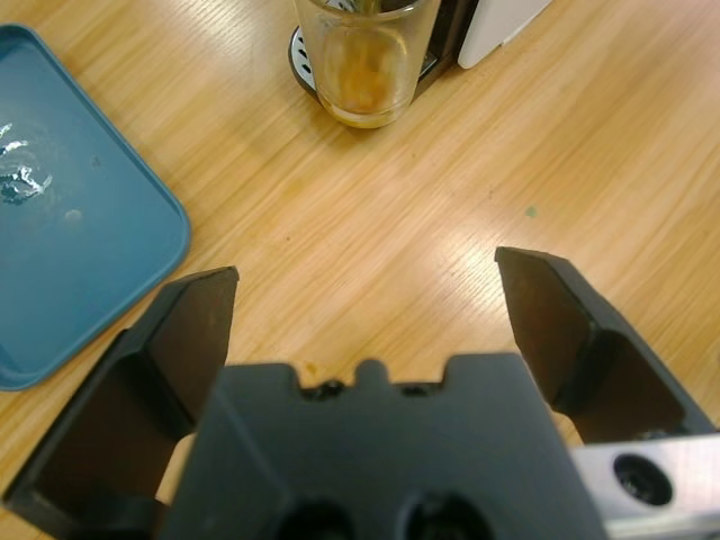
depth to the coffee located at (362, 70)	7 in
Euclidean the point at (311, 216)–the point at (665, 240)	10 in
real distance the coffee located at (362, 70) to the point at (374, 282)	5 in
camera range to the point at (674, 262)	9 in
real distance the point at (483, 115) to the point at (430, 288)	5 in
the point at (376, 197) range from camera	9 in
